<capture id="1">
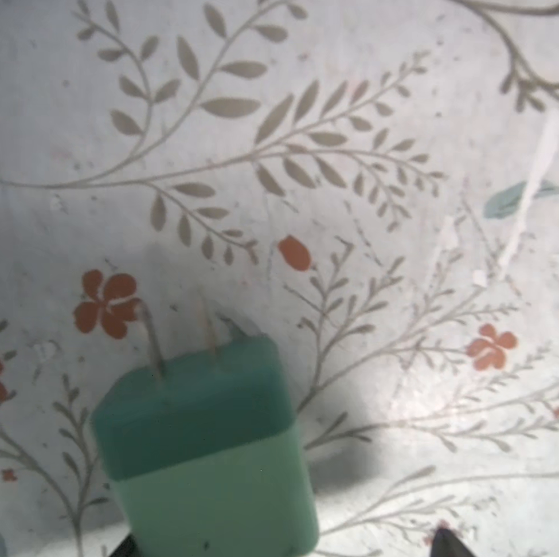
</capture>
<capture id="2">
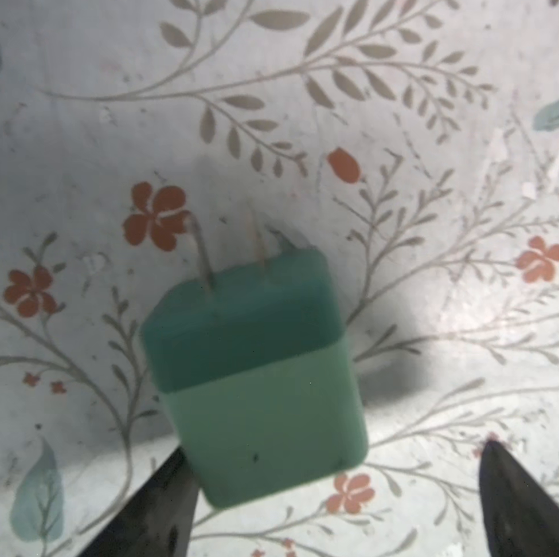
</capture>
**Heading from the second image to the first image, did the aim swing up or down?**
up

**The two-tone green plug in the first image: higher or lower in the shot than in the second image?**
lower

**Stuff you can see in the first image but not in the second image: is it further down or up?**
up

